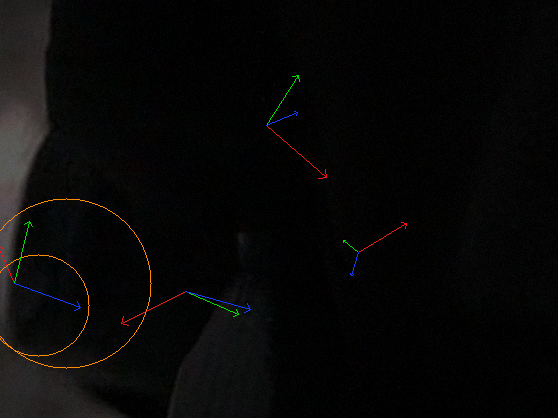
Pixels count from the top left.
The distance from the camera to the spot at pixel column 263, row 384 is 60 mm.
